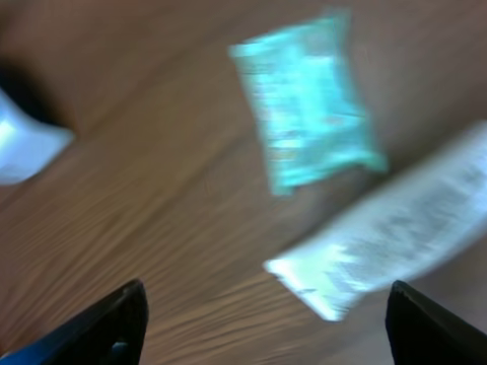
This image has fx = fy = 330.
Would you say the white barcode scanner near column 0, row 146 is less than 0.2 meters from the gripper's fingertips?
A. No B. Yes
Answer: A
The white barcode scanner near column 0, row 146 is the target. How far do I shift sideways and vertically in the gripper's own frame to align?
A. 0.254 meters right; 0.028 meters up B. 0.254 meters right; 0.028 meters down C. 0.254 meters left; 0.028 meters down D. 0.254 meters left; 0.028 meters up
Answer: C
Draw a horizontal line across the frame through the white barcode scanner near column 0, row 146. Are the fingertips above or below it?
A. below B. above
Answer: A
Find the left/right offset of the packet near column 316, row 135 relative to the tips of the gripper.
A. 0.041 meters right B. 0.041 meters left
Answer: A
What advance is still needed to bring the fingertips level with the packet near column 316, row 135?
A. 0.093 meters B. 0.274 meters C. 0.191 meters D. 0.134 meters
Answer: C
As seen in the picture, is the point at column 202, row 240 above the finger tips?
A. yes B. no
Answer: A
